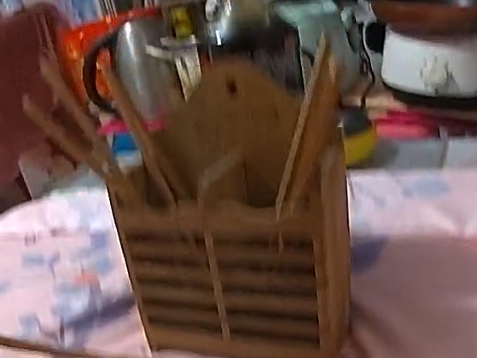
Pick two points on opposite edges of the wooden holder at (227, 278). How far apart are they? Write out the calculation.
Physical size ≈ 20.2 cm
Opposite edges: (229, 59), (229, 357)
Apparent size = 357 − 59 = 298 px
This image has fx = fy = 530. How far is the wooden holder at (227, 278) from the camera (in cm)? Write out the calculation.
Depth = focal length × physical size ÷ apparent size = 530 × 20.2 ÷ 298 = 35.9 cm
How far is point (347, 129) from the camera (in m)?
0.69
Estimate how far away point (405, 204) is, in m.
0.51
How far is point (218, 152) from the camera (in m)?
0.36
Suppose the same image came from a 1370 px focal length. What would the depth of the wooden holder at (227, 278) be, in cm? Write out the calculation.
Depth = focal length × physical size ÷ apparent size = 1370 × 20.2 ÷ 298 = 92.9 cm
